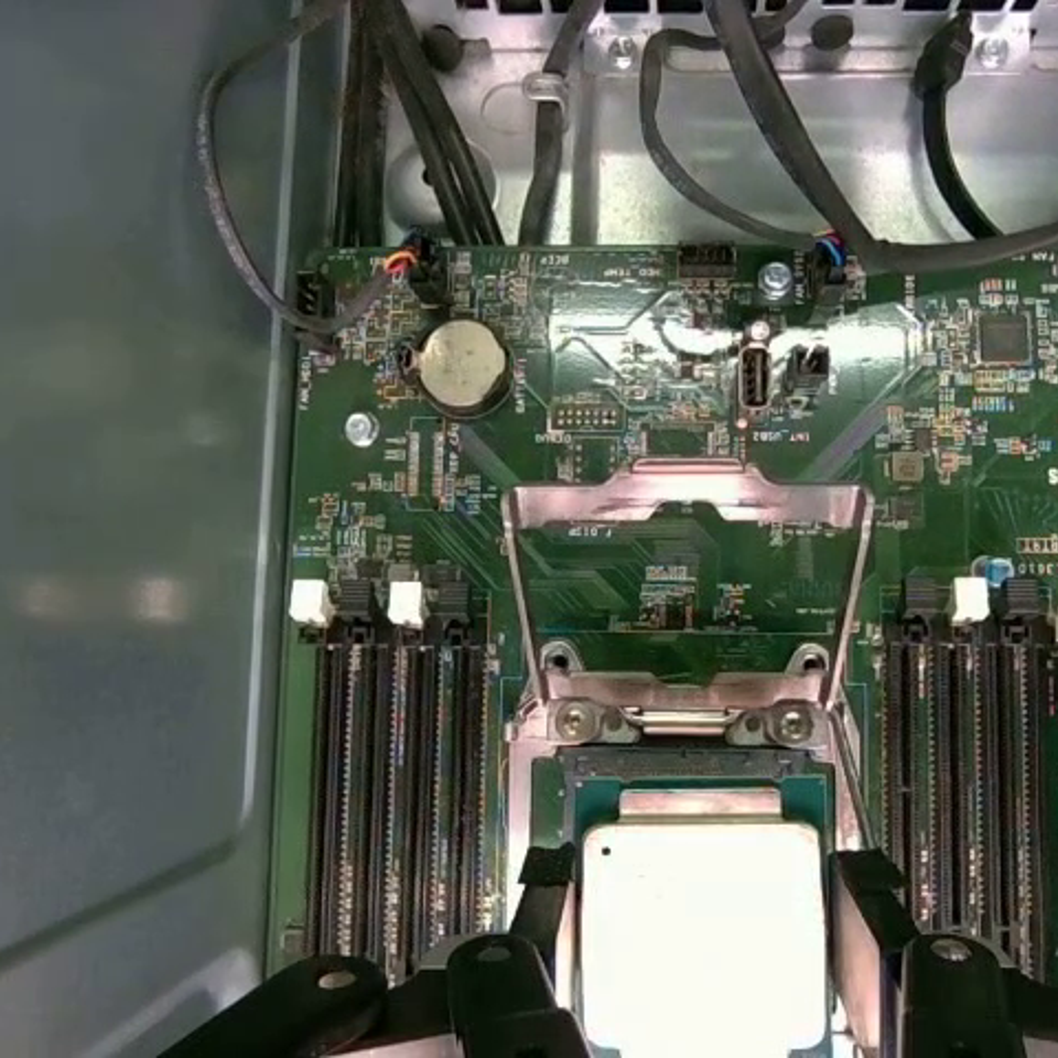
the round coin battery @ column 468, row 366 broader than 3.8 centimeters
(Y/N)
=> N
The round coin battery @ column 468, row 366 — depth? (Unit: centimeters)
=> Around 19.5 centimeters.
